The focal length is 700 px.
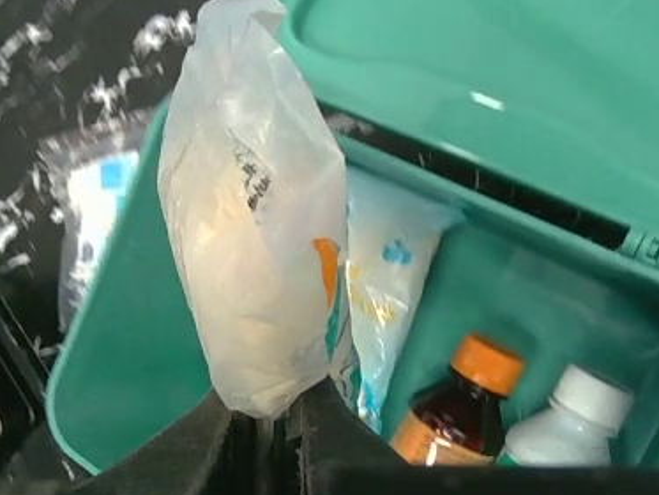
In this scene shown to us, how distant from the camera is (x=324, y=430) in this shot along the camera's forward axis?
9.5 cm

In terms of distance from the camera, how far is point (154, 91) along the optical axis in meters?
0.428

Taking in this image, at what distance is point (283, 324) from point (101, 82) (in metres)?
0.379

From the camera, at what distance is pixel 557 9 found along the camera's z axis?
250 mm

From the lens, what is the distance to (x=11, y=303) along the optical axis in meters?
0.465

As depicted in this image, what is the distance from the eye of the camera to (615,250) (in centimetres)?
20.5

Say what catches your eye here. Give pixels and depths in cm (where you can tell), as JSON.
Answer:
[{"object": "clear plastic bag", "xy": [246, 209]}, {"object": "brown bottle", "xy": [458, 403], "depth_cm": 29.1}, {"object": "white bottle", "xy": [575, 412], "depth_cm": 27.2}]

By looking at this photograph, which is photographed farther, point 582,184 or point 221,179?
point 582,184

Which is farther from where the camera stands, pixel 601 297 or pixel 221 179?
pixel 601 297

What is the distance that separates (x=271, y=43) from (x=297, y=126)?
0.017 m

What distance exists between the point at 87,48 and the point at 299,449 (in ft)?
1.398

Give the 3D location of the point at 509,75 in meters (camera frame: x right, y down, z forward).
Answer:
(0.063, -0.060, 0.247)

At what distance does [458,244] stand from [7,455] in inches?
13.05

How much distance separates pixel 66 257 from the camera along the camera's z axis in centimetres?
42.6

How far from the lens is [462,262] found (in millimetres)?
332

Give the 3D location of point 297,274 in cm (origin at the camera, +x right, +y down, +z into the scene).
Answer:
(-0.5, 0.5, 11.8)

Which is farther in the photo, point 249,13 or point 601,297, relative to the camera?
point 601,297

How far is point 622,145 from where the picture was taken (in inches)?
8.79
